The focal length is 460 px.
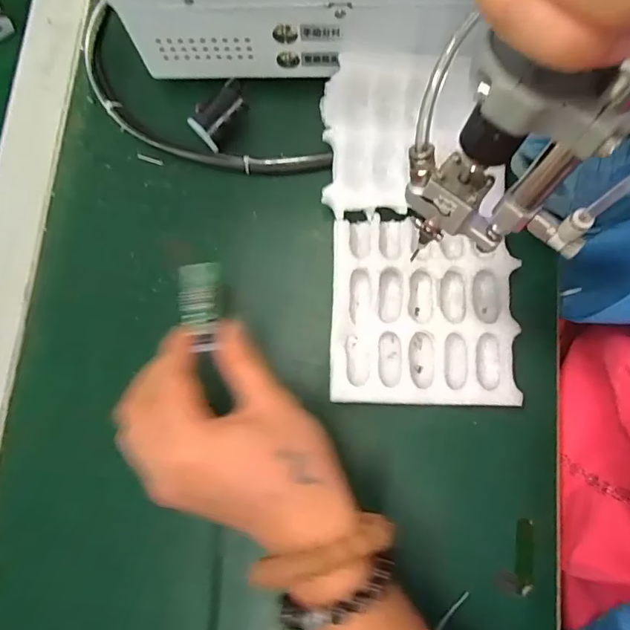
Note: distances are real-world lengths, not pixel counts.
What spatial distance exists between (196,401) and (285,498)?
0.064 m

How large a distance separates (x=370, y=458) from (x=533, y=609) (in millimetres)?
139

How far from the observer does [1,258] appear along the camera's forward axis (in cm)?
34.9

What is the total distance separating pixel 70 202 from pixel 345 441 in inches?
11.02

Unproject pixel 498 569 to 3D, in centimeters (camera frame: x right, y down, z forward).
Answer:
(12.4, 17.2, 31.1)

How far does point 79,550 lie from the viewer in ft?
1.131

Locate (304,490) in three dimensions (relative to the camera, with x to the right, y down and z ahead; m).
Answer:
(-0.005, 0.084, 0.221)

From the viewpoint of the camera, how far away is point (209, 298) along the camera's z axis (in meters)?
0.269

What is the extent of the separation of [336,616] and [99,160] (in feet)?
1.160

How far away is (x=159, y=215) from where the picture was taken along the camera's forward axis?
0.362 metres

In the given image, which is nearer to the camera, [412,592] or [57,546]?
[412,592]

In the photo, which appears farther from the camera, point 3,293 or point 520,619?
point 3,293

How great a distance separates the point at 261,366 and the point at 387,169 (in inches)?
6.98

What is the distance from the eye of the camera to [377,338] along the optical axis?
0.331 metres

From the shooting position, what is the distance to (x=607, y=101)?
0.142m

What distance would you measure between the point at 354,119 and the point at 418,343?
0.170 metres

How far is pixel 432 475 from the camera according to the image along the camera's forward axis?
1.072 ft

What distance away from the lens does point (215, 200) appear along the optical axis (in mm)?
360

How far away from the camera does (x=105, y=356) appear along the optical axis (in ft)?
1.163

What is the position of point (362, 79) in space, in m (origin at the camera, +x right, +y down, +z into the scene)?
(0.035, -0.171, 0.336)
